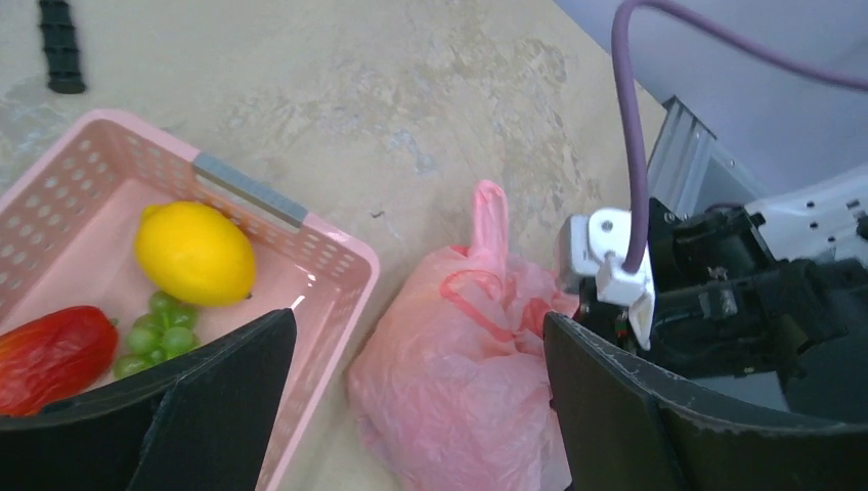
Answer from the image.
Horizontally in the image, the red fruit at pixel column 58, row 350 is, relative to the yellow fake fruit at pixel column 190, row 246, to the left.
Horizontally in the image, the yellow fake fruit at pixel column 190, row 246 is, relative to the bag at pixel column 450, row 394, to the left.
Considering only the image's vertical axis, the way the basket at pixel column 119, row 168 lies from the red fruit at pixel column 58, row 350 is up.
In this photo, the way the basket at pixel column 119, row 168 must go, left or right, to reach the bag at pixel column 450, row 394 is right.
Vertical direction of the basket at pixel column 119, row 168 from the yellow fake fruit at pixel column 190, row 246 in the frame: up
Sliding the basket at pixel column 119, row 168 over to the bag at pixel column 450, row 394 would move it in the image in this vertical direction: down.
